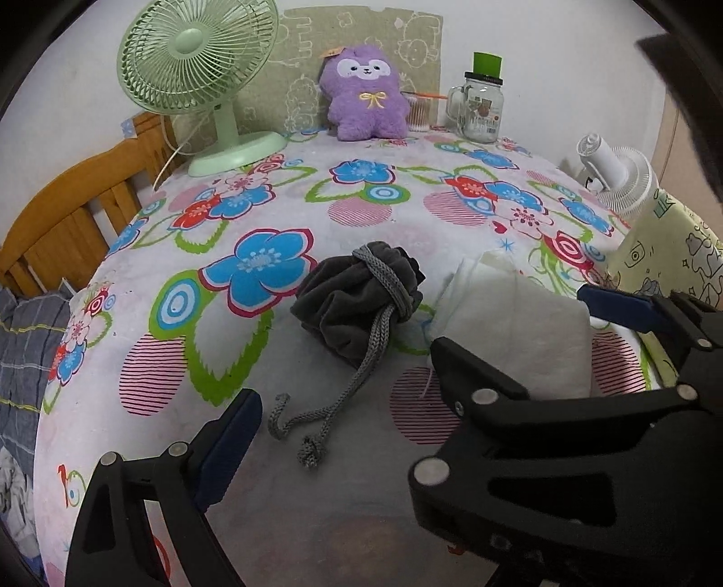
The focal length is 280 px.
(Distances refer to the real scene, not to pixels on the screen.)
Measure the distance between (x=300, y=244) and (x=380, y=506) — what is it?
0.17 m

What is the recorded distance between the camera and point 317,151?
0.35m

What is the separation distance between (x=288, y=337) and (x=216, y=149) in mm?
411

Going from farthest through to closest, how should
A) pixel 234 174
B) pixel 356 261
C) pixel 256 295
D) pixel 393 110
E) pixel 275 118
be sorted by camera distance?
pixel 275 118 → pixel 393 110 → pixel 234 174 → pixel 256 295 → pixel 356 261

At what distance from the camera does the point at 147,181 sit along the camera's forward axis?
0.41 metres

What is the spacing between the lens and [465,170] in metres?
0.30

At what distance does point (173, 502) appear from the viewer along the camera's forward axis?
0.04 meters

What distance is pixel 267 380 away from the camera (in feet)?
0.41

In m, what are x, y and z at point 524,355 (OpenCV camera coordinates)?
(0.071, 0.018, 0.108)

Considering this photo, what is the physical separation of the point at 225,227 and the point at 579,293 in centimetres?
27.6

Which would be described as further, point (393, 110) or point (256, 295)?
point (393, 110)

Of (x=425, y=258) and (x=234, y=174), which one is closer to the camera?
(x=425, y=258)

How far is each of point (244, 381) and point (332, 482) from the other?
0.212 feet

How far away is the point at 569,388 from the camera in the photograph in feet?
0.32

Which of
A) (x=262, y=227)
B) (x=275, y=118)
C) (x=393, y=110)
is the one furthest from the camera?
(x=275, y=118)

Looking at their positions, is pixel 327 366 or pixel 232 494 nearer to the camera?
pixel 232 494

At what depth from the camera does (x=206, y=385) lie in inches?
4.84

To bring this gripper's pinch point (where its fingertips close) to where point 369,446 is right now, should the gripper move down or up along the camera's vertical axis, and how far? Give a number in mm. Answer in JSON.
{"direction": "down", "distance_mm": 19}

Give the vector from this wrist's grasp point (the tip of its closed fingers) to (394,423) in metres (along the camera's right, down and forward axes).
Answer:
(0.013, 0.012, -0.018)

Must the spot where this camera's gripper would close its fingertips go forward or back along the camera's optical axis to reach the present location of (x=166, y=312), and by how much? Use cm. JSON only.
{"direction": "forward", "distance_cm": 2.4}

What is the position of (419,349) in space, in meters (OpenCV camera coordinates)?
(0.027, 0.017, 0.136)

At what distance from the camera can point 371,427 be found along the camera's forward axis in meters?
0.11

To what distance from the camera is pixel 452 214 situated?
0.22 meters

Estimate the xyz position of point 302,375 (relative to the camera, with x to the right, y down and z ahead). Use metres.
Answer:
(-0.030, 0.028, 0.128)

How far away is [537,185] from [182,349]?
0.42 m

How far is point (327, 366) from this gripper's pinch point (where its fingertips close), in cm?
2.0

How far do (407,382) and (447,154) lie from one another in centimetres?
35.7
